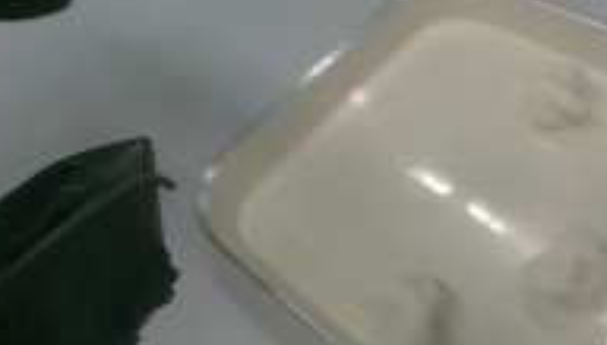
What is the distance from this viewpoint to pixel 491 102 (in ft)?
0.835

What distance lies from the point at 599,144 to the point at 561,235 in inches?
1.56

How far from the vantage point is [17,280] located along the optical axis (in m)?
0.066

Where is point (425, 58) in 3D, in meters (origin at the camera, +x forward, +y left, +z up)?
(0.280, -0.051, 0.047)

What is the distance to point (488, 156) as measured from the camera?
0.790ft

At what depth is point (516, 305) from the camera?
20.4 centimetres

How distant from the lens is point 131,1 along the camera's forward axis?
0.376 m

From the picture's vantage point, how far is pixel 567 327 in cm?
19.5

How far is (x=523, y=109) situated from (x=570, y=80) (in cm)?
2.1

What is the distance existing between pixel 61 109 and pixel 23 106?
0.023 metres

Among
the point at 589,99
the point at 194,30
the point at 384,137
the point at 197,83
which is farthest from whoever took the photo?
the point at 194,30

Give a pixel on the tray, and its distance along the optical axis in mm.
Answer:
(279, 140), 269 mm

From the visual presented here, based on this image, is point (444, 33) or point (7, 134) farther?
point (7, 134)

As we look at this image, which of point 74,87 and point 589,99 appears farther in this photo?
point 74,87

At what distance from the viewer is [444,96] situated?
0.265 meters

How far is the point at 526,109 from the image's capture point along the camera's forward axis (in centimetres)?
24.7

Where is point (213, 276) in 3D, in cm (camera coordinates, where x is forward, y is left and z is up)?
(25.2, 3.0, -3.6)
